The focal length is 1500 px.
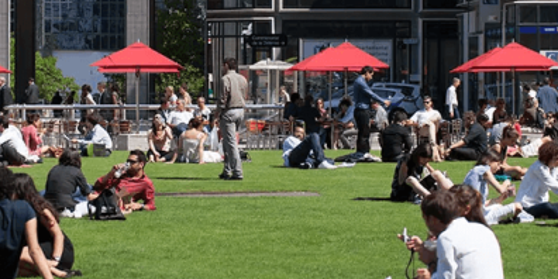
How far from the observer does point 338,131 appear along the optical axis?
37422 millimetres

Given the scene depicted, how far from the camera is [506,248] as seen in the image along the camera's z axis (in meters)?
14.8

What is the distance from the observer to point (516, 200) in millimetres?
18158

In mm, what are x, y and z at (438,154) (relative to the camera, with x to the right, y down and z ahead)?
(3267, 303, 30760)

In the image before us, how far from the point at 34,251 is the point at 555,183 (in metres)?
8.62

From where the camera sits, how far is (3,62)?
186 feet

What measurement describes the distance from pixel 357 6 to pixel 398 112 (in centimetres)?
2973

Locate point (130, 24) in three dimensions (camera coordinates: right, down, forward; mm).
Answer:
(-5688, -4397, 57194)

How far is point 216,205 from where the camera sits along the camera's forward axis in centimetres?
1996

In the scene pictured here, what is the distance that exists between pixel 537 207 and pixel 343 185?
261 inches

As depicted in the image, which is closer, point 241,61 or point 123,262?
point 123,262

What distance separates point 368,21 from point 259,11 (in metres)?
4.37

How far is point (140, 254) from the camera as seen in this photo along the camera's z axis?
1411 cm

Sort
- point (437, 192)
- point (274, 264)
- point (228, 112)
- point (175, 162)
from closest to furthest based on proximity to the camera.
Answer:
point (437, 192), point (274, 264), point (228, 112), point (175, 162)

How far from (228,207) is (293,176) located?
6946 mm

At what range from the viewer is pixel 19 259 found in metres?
11.4

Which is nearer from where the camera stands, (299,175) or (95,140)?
(299,175)

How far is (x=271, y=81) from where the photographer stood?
56597 millimetres

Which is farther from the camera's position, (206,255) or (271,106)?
(271,106)

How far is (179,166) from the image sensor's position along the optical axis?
29915 millimetres

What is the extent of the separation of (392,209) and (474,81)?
3427cm

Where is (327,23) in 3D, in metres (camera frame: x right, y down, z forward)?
(1.91, -4.58, 59.12)

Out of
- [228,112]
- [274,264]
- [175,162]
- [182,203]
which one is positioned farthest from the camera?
[175,162]
